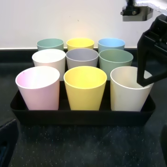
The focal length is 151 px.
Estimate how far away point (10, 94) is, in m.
0.366
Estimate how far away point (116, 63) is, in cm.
31.4
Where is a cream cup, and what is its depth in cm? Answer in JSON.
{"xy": [131, 90], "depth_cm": 23.6}
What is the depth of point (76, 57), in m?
0.376
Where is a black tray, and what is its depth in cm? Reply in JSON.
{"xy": [75, 116], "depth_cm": 26.7}
